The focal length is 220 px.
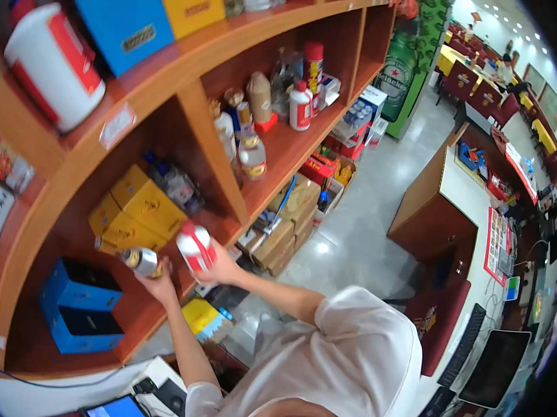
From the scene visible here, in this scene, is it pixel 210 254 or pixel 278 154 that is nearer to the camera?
pixel 210 254

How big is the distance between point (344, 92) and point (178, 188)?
705 mm

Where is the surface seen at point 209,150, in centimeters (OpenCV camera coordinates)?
(-9.9, -8.6, 29.5)

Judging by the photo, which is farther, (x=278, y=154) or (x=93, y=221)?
(x=278, y=154)

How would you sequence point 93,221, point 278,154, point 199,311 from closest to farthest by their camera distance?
point 93,221 → point 278,154 → point 199,311

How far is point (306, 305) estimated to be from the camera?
0.432m

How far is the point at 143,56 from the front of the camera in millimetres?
167

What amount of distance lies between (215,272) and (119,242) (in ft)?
0.831

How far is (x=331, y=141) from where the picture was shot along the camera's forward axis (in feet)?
5.223

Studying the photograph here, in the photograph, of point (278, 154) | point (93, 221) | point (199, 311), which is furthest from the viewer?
point (199, 311)

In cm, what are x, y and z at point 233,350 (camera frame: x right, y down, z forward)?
(-30.2, 104.3, 130.2)

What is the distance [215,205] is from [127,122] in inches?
18.84

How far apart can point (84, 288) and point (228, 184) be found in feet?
1.589

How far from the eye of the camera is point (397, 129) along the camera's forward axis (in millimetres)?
1947

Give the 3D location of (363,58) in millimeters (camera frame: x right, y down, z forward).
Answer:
(502, -833, 923)

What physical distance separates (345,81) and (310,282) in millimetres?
1343

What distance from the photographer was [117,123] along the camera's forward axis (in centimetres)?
15.0

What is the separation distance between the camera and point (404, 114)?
174.9 centimetres

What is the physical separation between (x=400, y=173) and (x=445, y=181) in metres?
0.985

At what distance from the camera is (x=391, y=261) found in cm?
149.4

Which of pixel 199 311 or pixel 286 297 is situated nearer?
pixel 286 297

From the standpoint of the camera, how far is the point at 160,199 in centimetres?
46.7

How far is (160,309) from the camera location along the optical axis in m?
0.537
